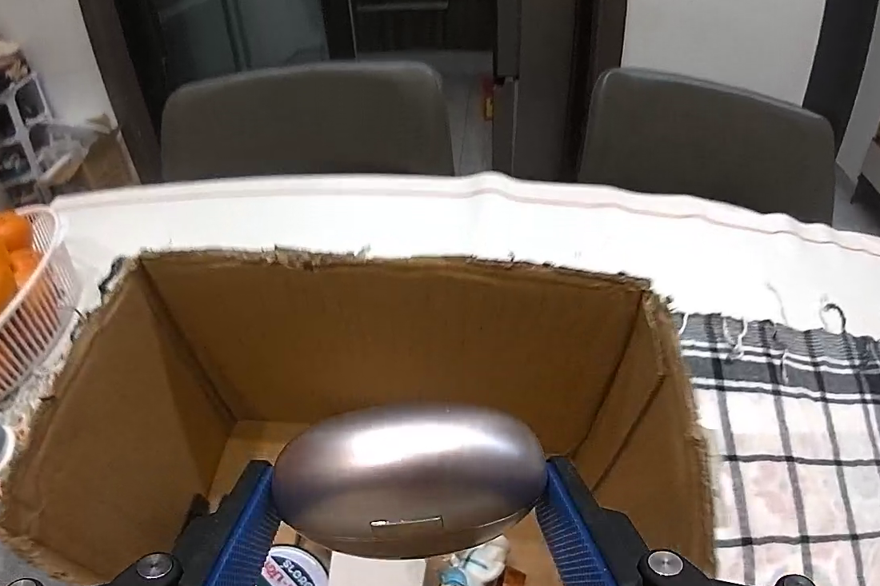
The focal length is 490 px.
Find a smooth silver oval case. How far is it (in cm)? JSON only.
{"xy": [414, 480], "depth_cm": 9.8}
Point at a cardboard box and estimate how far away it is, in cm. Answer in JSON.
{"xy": [210, 356], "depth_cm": 26.0}
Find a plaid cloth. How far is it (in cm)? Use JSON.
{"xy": [788, 432], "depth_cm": 27.5}
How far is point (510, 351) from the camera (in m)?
0.215
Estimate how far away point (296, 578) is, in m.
0.222
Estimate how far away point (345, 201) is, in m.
0.491
